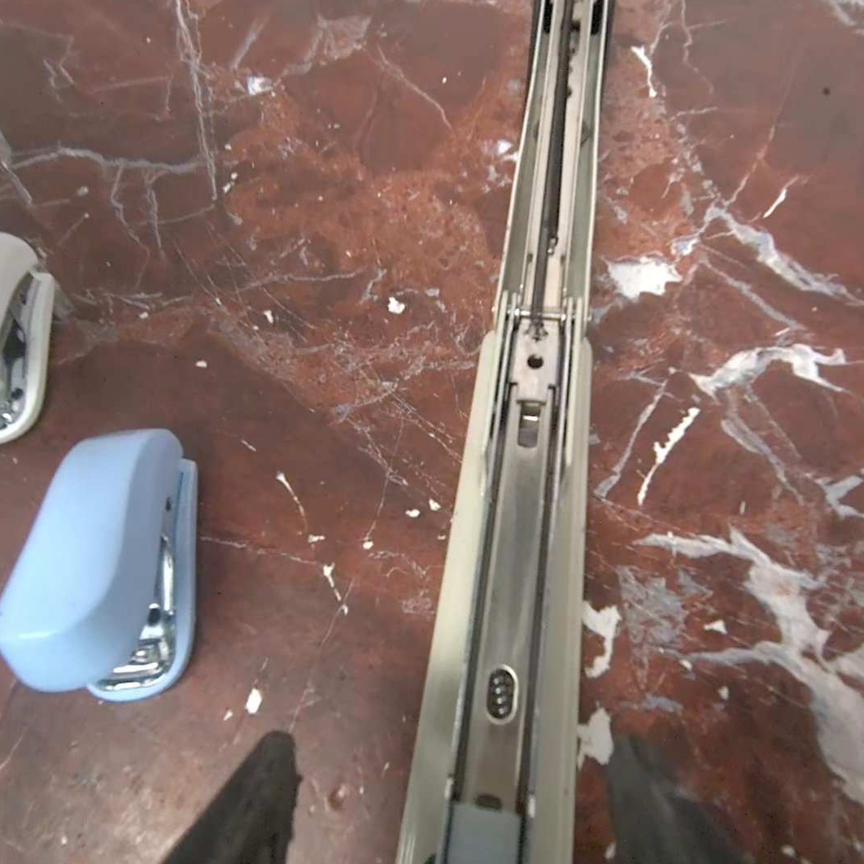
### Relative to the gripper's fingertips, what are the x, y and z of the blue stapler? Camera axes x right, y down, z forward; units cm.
(-7.1, -1.7, 1.8)

